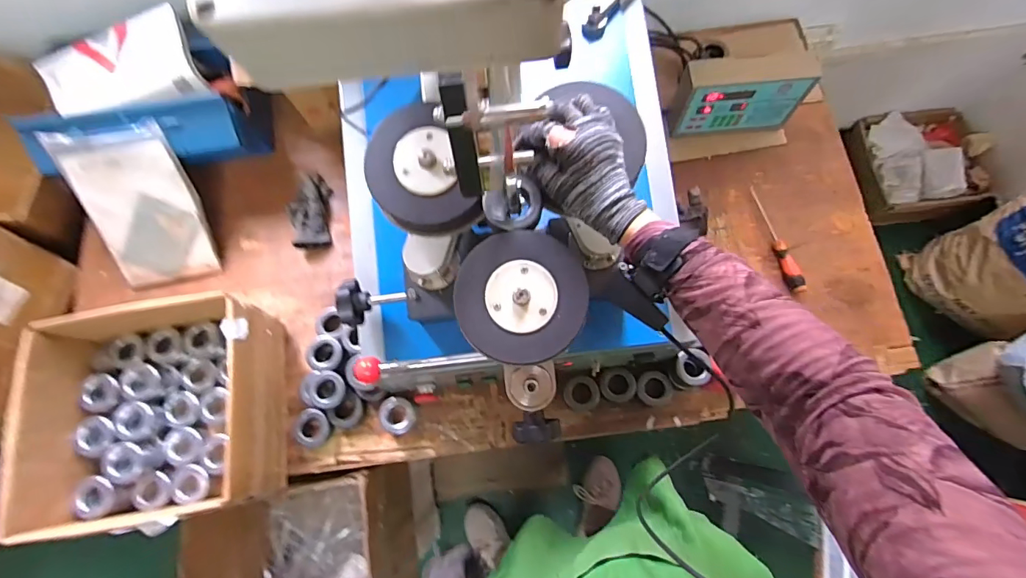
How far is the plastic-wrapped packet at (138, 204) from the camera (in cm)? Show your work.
Opposite edges: (36, 134), (220, 269)
True span ≈ 42.2 cm
Apparent span = sqrt((220 - 36)^2 + (269 - 134)^2) = 228 px
Focal length ≈ 470 px
Distance from the camera = focal length * true span / apparent span = 470 * 42.2 / 228 = 87.0 cm
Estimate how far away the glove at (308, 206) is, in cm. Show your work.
Opposite edges: (311, 173), (309, 249)
True span ≈ 15.3 cm
Apparent span = sqrt((311 - 309)^2 + (249 - 173)^2) = 76 px
Distance from the camera = focal length * true span / apparent span = 470 * 15.3 / 76 = 94.6 cm
